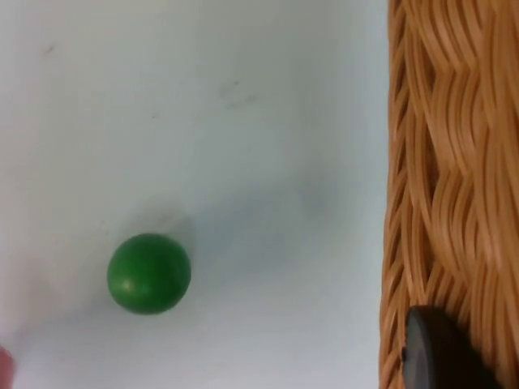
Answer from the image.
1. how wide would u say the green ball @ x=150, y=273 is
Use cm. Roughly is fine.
4 cm
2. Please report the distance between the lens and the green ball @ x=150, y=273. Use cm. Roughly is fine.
25 cm
